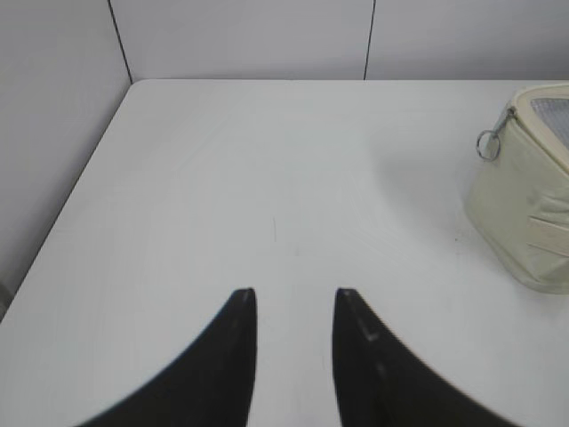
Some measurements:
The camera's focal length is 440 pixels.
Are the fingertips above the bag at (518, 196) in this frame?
no

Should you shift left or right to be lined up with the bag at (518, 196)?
right

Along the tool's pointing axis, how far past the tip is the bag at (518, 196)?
~10.7 inches

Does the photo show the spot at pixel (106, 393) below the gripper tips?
yes

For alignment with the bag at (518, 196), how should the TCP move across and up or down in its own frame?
right: 8.1 inches / down: 2.5 inches

